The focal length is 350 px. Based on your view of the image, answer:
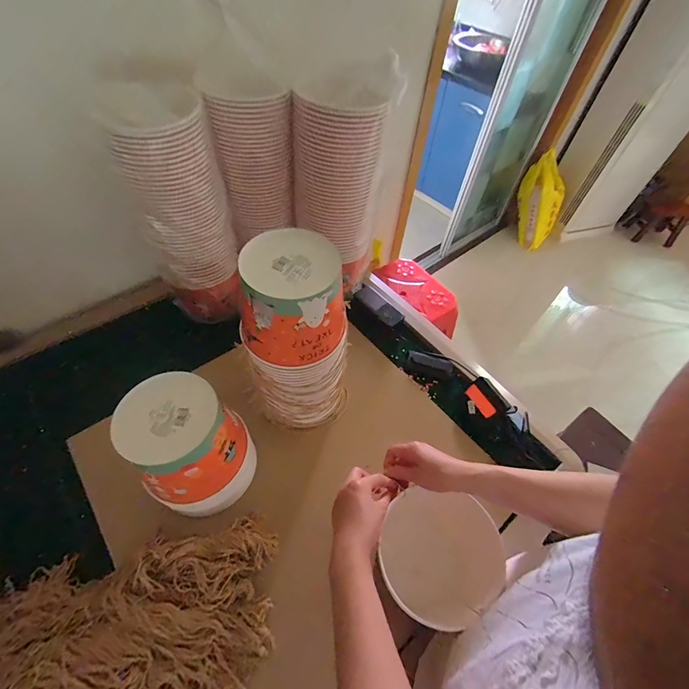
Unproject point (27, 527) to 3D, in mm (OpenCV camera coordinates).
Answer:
(-525, 304, 573)

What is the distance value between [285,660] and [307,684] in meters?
0.04

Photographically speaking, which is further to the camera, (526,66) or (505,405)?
(526,66)

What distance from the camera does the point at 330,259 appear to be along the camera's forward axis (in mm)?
452

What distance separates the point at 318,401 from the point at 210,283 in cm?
32.5

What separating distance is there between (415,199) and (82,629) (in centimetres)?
252.0

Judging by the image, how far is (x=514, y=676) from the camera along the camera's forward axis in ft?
0.87

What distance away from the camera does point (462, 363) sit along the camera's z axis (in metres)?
0.77

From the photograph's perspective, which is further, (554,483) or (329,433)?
(329,433)

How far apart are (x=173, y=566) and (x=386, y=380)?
0.49m

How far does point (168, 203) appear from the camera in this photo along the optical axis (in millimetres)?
553

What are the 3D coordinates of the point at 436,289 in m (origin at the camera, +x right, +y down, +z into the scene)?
(0.304, -0.182, 1.138)

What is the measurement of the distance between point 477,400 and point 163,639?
60.4 cm

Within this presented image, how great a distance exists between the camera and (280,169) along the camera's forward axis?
646 mm

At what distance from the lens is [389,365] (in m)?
0.77

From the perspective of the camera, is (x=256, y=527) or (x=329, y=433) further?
(x=329, y=433)

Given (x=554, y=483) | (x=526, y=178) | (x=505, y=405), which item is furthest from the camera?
(x=526, y=178)

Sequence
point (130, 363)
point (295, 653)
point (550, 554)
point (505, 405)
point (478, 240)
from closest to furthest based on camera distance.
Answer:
point (550, 554)
point (295, 653)
point (505, 405)
point (130, 363)
point (478, 240)

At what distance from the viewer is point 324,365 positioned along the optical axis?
535mm

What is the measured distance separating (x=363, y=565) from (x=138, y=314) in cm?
73.4

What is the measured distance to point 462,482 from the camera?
18.09 inches

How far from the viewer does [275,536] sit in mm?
558

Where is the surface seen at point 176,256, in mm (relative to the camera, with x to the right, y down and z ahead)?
(-303, -158, 623)
